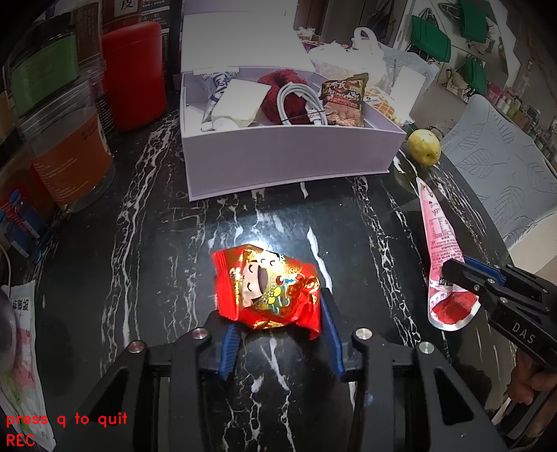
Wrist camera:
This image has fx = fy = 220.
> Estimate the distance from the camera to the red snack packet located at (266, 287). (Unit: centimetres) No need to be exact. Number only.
10
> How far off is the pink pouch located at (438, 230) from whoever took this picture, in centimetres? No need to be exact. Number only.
16
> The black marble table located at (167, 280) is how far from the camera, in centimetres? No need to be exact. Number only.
13
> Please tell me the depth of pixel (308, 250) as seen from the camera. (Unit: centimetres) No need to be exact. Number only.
15
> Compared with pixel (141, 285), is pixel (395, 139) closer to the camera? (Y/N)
N.
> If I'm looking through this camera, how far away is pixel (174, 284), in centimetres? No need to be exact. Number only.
12
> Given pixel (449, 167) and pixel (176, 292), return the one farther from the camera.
pixel (449, 167)
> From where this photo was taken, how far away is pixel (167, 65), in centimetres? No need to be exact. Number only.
27
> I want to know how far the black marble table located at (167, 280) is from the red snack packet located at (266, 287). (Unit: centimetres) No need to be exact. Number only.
7
